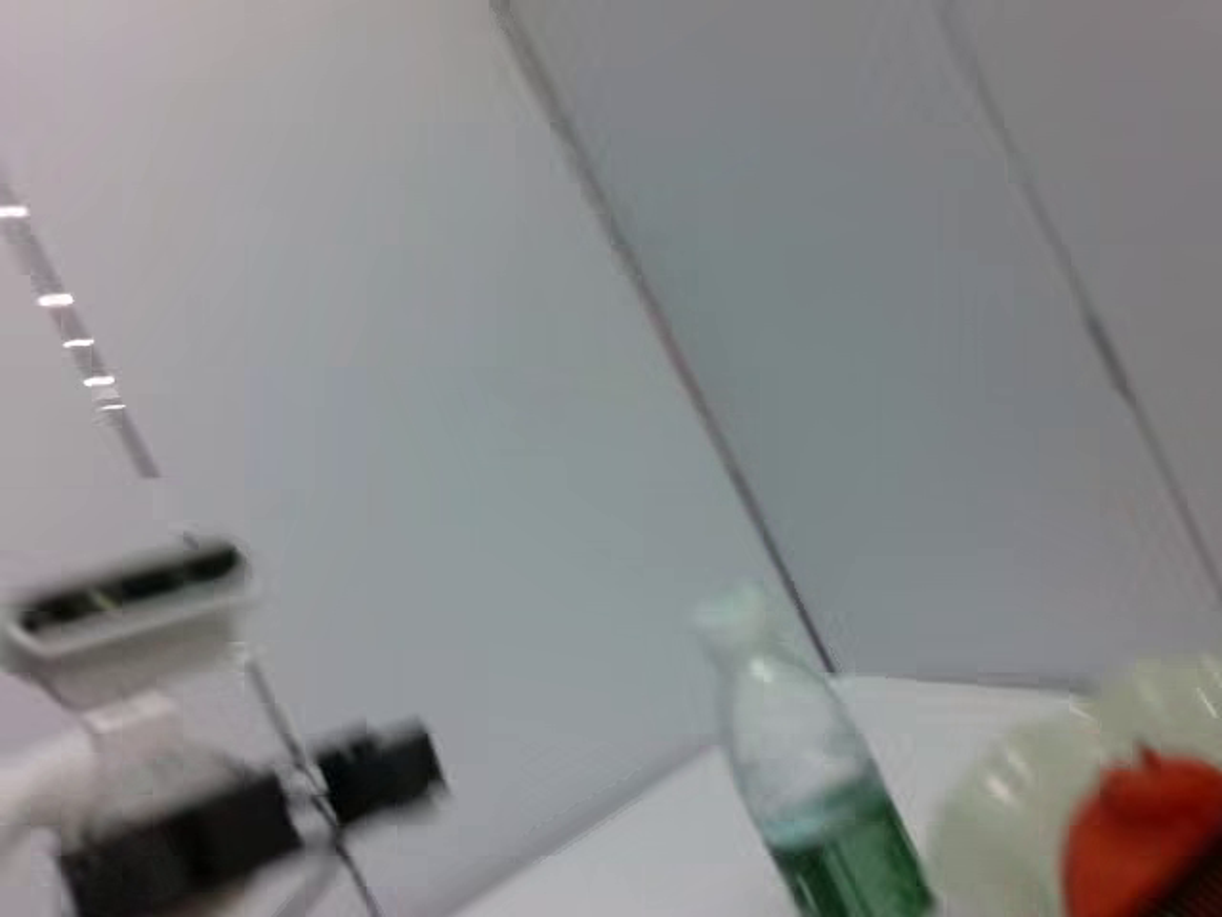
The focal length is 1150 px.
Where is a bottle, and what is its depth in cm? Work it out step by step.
Pixel: (812, 791)
Edge pixels: (742, 793), (862, 738)
Size in the image = sqrt((862 - 742)**2 + (793 - 738)**2) = 132 px
Real size ~ 5.7 cm
Distance = focal length * real size / size in the image = 1150 * 5.7 / 132 = 49.7 cm
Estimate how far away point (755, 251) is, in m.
0.803
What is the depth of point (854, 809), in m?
0.487
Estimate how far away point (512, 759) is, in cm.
88.8
